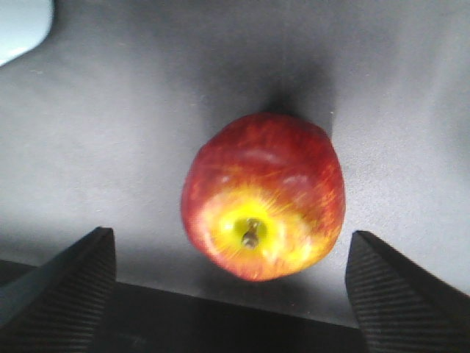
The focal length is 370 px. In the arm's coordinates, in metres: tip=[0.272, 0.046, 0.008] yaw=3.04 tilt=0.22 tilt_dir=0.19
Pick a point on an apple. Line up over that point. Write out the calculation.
Apple: pixel (263, 195)
Where the gripper would land: (248, 218)
Gap right in the image ~ 0.005 m
Gap up in the image ~ 0.011 m
Image right, in the arm's axes = (cos(yaw), sin(yaw)) = (cos(3.04), sin(3.04)) = (-0.995, 0.101)
Image up, in the arm's axes = (-sin(yaw), cos(yaw)) = (-0.101, -0.995)
Move = gap right * image right + gap up * image up = 0.005 * (-0.995, 0.101) + 0.011 * (-0.101, -0.995) = (-0.006, -0.010) m
New position = tip + move = (0.272, 0.046) + (-0.006, -0.010) = (0.266, 0.036) m
Length of the move = sqrt((-0.006)**2 + (-0.010)**2) = 0.012 m
Lined up to begin with (within 0.02 m)? 0.012 < 0.02, so yes
